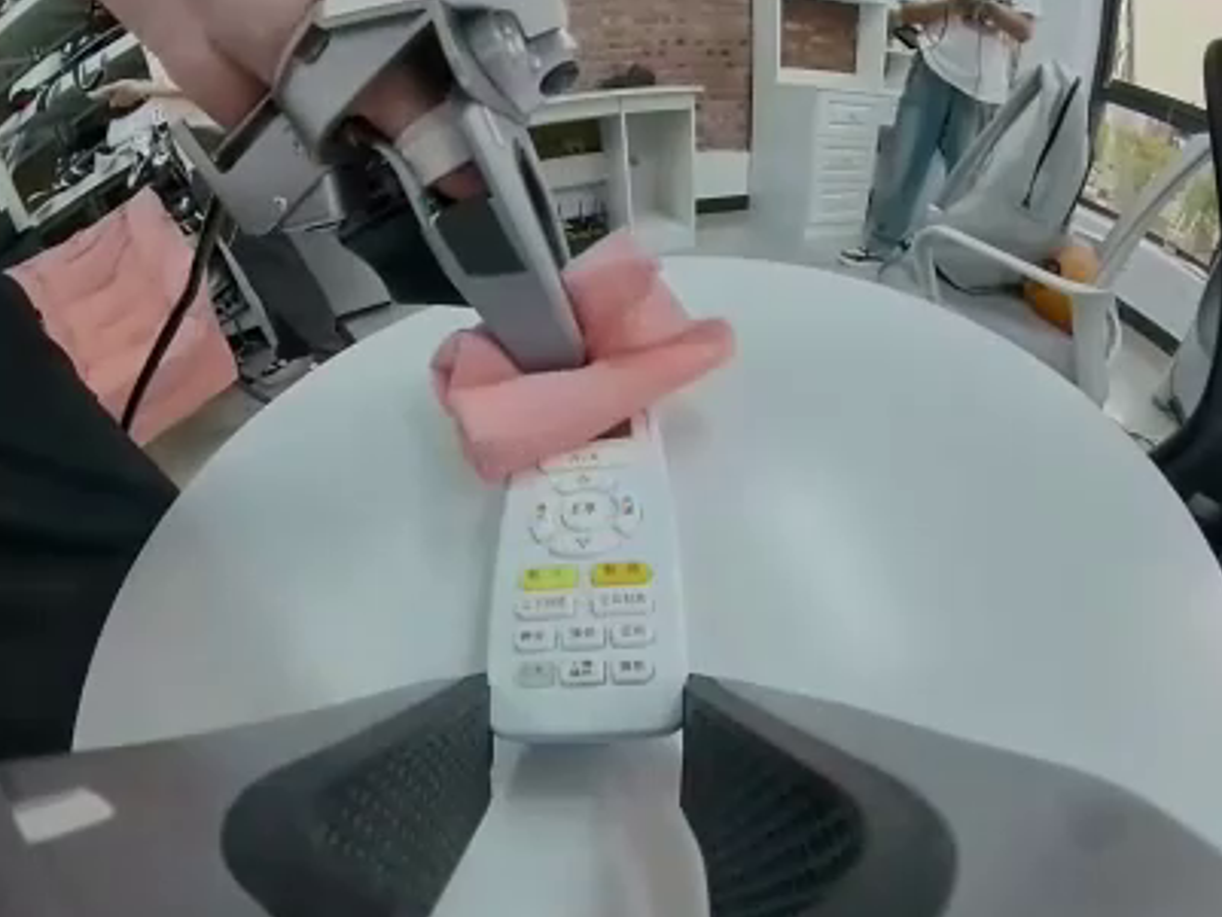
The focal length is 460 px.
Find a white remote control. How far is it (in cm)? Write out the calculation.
Position in the image: (586, 610)
Endpoints: (495, 586), (677, 574)
Apparent size = sqrt((677 - 495)^2 + (586 - 574)^2) = 182 px
True size: about 5.0 cm
Depth = focal length * true size / apparent size = 460 * 5.0 / 182 = 12.6 cm
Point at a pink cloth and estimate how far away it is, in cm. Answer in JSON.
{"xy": [647, 348], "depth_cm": 16.5}
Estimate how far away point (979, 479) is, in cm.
15.5
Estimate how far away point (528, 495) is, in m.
0.141
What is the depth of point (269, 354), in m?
1.492
